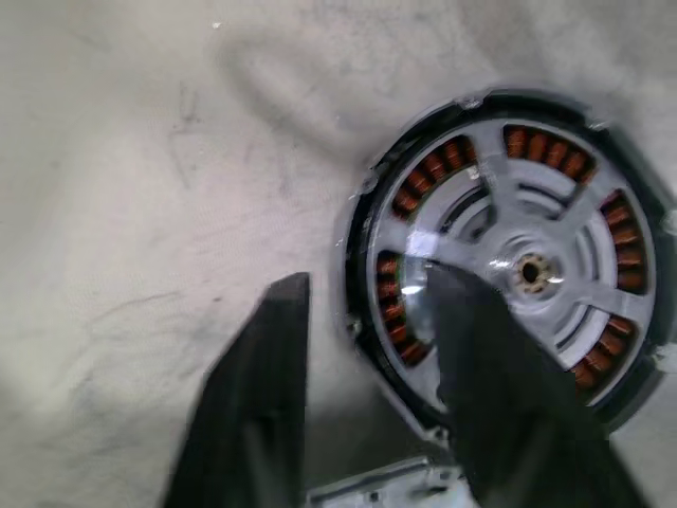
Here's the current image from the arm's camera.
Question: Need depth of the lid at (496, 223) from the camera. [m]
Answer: Close to 0.116 meters.

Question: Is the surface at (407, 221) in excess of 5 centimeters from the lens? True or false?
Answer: true

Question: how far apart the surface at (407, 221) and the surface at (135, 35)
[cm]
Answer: Around 11.0 centimeters.

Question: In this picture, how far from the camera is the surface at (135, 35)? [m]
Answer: Maybe 0.138 meters.

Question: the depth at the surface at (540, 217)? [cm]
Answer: Looks like 11.7 centimeters.

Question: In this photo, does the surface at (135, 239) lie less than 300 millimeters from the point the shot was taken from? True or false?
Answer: true

